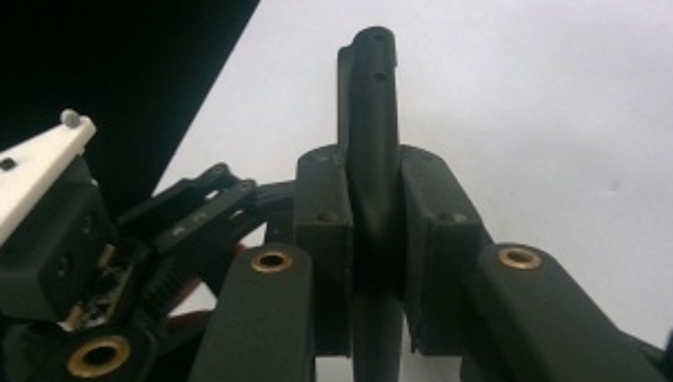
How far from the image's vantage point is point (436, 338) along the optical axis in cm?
8.6

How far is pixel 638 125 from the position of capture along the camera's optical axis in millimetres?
216

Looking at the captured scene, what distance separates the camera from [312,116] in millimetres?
377

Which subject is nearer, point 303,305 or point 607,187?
point 303,305

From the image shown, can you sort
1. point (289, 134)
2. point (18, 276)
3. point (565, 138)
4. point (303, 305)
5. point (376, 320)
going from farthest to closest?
point (289, 134) → point (565, 138) → point (18, 276) → point (376, 320) → point (303, 305)

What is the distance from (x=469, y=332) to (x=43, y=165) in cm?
15.6

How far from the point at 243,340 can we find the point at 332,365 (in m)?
0.242

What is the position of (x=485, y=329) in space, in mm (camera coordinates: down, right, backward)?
(21, 22, -71)

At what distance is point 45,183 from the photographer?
165mm

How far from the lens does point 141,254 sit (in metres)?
0.189

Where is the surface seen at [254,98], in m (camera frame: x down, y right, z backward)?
(-0.085, -0.075, -0.444)

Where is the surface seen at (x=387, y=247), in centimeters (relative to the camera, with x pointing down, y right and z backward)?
(1.1, 1.0, -9.2)

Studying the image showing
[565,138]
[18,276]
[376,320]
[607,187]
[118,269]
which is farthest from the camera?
[565,138]

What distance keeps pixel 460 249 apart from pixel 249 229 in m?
0.137

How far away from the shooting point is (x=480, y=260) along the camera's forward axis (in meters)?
0.075

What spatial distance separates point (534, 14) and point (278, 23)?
0.256 m

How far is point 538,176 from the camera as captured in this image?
0.239 meters

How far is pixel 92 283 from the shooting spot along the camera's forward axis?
0.590 ft

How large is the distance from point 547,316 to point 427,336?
0.028 meters

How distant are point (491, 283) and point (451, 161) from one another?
0.213m

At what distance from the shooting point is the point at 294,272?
7.2 cm

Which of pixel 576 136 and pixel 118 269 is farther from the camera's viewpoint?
pixel 576 136

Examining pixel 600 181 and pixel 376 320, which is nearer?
pixel 376 320
